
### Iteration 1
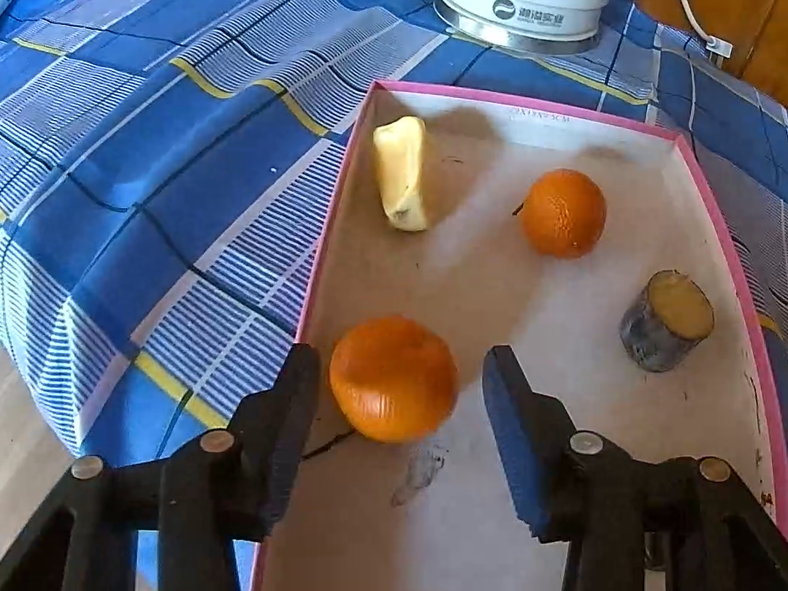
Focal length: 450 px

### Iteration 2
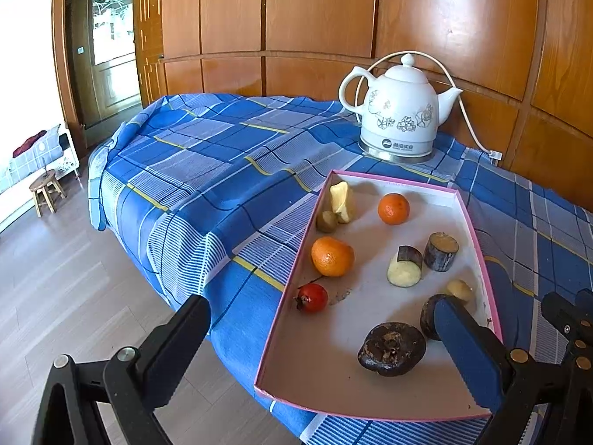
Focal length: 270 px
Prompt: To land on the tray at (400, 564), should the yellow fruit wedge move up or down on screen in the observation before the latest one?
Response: down

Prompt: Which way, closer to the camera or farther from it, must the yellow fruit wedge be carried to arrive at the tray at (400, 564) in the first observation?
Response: closer

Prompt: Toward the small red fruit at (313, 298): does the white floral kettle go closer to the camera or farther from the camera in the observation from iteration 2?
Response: closer

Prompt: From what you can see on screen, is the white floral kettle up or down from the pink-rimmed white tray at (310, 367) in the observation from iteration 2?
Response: up

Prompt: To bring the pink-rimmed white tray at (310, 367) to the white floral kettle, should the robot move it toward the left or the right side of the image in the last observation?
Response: right

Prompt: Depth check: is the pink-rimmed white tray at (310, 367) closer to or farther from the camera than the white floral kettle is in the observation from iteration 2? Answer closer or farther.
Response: closer

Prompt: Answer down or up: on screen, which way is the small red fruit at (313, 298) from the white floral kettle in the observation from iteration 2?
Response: down

